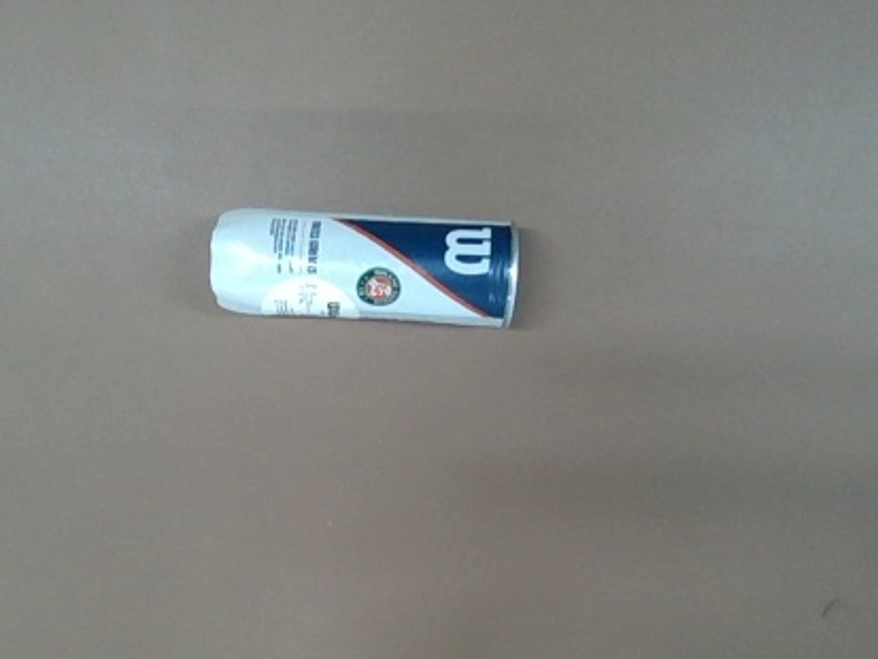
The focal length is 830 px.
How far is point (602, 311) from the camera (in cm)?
63.1
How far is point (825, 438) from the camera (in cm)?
64.6
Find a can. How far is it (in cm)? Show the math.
Position in the image: (362, 268)
Opposite edges: (208, 260), (516, 275)
Apparent size = √((516 − 208)² + (275 − 260)²) = 308 px
Actual size ≈ 21.2 cm
Distance = focal length × actual size ÷ apparent size = 830 × 21.2 ÷ 308 = 57.1 cm
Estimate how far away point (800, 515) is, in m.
0.66
